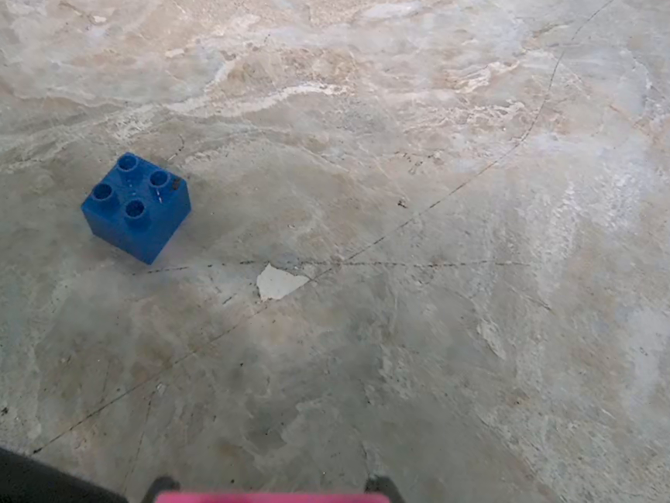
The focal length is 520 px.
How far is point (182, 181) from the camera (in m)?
0.221
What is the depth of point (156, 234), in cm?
21.6
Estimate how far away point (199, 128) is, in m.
0.264
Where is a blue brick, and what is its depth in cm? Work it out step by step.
Pixel: (135, 209)
Endpoints: (109, 243), (164, 169)
Span in the image = √((164 − 109)² + (243 − 169)²) = 92 px
Real span ≈ 3.6 cm
Distance from the camera = focal length × real span ÷ span in the image = 520 × 3.6 ÷ 92 = 20.3 cm
